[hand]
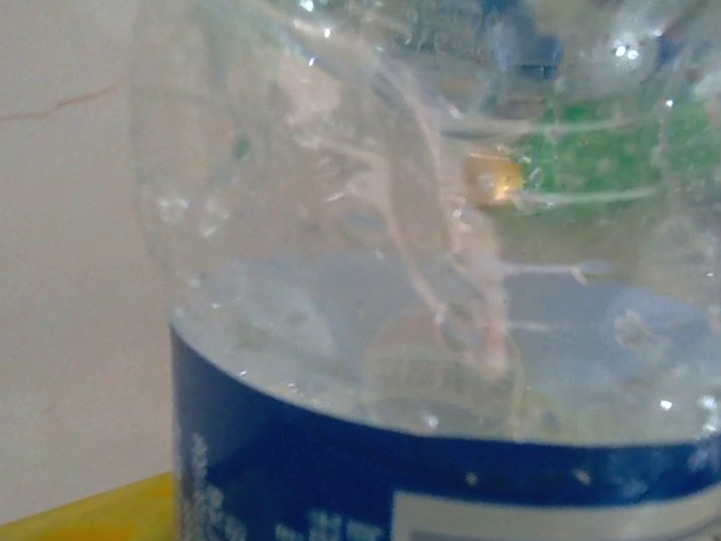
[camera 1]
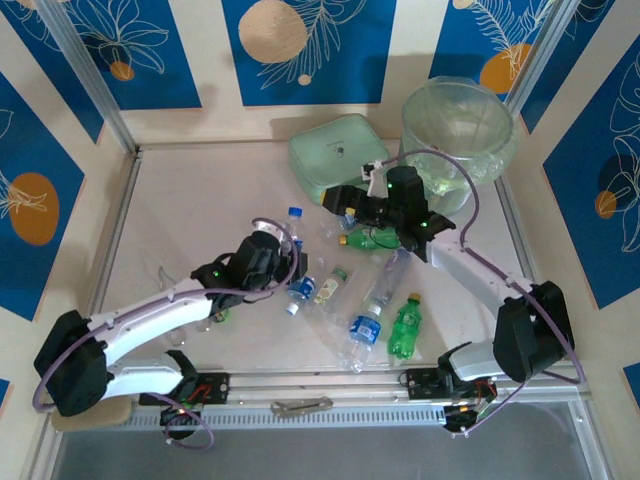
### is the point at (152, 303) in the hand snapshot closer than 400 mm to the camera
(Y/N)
Y

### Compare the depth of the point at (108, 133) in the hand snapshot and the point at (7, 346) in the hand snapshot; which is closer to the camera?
The point at (7, 346) in the hand snapshot

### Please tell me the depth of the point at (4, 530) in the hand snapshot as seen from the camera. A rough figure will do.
70 mm

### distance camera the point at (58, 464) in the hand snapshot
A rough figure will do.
200 mm

